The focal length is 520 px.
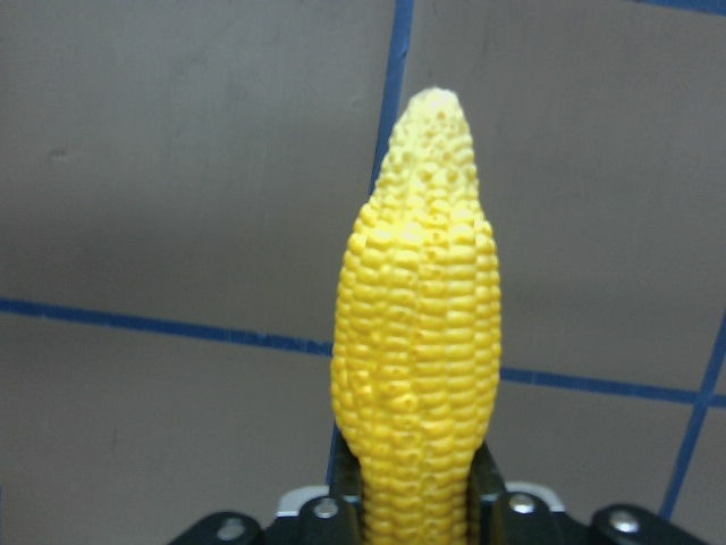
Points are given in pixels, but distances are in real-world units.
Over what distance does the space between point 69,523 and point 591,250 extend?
1.408 ft

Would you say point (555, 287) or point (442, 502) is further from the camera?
point (555, 287)

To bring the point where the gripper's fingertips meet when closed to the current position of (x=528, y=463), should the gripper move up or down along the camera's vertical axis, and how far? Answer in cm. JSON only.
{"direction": "down", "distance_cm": 8.0}

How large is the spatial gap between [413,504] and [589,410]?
284 millimetres

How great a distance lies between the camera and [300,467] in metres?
0.383

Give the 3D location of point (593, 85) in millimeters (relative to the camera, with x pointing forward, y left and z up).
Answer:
(323, -139, 115)

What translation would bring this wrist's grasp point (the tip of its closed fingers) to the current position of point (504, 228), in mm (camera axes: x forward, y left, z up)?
(182, -77, 86)

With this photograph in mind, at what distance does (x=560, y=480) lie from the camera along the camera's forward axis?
38.1cm

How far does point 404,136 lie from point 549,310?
25.6 cm

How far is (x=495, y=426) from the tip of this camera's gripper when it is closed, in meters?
0.232

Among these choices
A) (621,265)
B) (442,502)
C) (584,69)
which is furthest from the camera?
(621,265)

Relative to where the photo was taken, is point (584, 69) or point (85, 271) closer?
point (584, 69)

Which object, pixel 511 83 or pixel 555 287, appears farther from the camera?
pixel 555 287

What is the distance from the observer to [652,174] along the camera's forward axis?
0.334 meters

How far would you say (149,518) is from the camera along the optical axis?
0.394 meters

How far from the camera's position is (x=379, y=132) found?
0.332 m

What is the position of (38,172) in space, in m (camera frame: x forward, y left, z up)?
(0.340, 0.215, 0.065)

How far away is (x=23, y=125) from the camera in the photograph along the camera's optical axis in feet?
1.098

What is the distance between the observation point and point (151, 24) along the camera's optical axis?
1.051 feet

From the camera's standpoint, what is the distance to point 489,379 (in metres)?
0.134

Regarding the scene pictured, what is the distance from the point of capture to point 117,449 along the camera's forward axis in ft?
1.253

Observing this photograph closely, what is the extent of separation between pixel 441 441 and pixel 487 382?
19 millimetres

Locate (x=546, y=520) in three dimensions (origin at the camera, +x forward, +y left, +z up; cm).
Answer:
(10.8, -3.7, -5.1)

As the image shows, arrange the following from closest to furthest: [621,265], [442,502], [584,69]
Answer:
1. [442,502]
2. [584,69]
3. [621,265]

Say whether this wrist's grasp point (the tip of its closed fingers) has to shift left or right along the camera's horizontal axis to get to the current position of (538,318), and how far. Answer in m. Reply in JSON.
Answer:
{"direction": "right", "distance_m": 0.103}

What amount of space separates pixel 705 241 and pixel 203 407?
0.359 metres

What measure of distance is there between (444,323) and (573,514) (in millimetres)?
339
